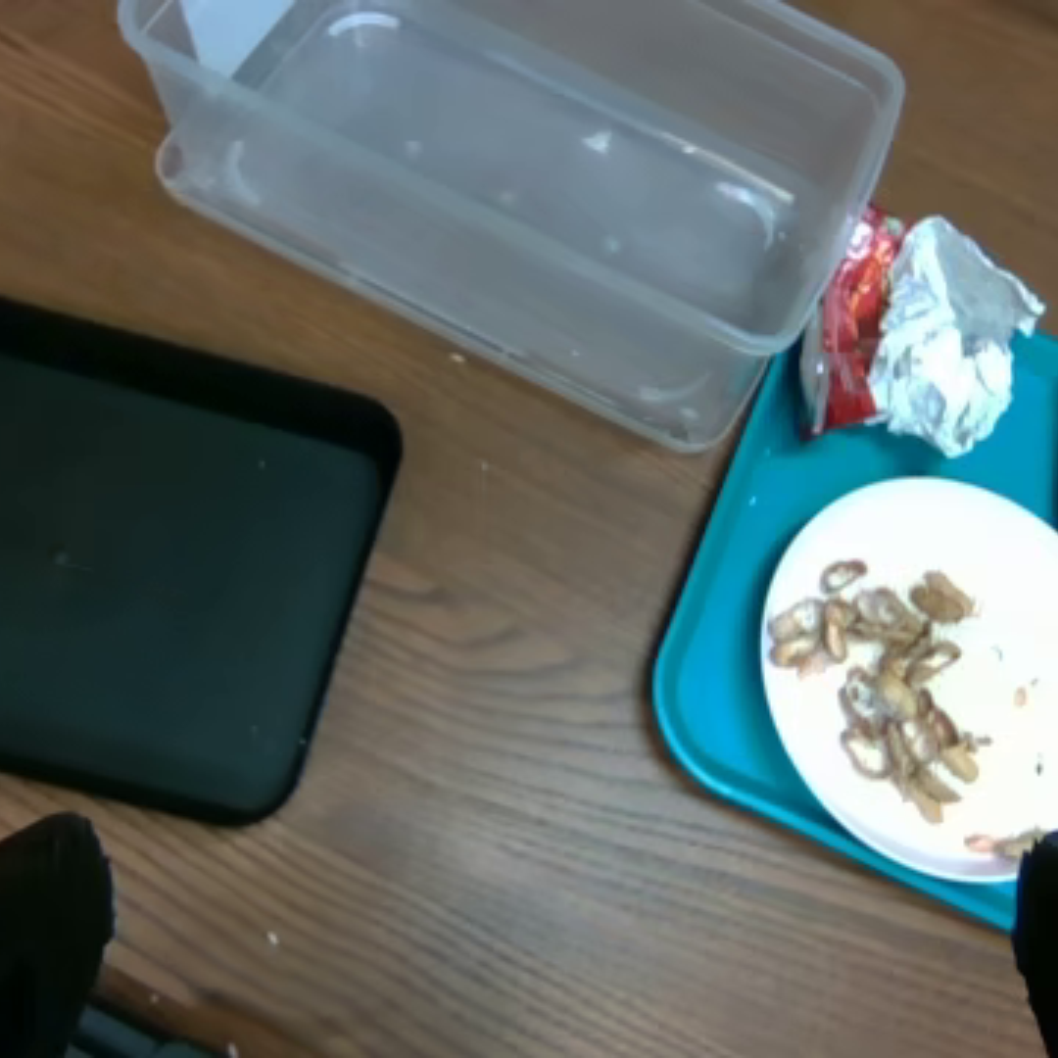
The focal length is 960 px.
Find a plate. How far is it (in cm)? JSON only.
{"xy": [1038, 692], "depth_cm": 44.9}
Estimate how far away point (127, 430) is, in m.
0.430
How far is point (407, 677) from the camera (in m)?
0.415
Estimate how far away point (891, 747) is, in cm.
42.9
